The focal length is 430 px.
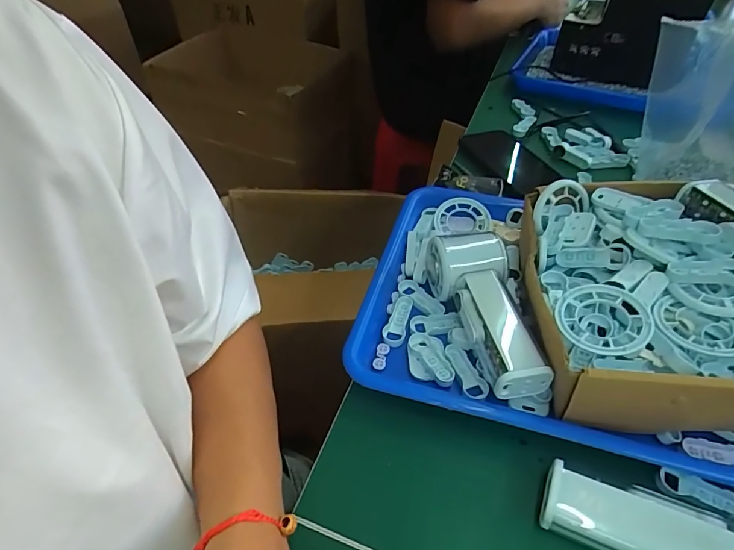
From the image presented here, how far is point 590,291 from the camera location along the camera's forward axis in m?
0.298

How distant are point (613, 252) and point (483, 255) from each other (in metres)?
0.096

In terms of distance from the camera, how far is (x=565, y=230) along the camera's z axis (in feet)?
1.141

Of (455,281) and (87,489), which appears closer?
(87,489)

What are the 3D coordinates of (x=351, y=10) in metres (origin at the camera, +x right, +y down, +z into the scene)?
(-0.037, -0.632, 1.032)

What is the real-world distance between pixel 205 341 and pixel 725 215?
1.224ft

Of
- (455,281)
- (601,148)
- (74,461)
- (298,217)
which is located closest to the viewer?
(74,461)

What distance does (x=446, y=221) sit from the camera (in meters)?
0.456

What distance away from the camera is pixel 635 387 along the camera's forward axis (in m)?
0.252

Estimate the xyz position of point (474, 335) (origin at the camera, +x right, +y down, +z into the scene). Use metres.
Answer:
(0.080, 0.046, 0.320)

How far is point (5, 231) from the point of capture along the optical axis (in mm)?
148

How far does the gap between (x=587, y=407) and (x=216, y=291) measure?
249 mm

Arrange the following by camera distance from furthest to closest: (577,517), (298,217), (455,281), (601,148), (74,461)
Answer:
1. (298,217)
2. (601,148)
3. (455,281)
4. (577,517)
5. (74,461)

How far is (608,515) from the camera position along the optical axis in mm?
247

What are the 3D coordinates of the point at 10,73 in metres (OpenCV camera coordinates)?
(-0.117, -0.066, 0.141)

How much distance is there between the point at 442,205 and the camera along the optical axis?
17.56 inches

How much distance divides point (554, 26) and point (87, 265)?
2.893 feet

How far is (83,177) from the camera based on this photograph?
0.526 ft

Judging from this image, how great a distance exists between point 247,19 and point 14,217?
132.6cm

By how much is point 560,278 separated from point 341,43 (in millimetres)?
1100

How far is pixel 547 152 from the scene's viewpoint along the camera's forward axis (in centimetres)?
54.4

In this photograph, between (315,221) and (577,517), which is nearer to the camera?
(577,517)
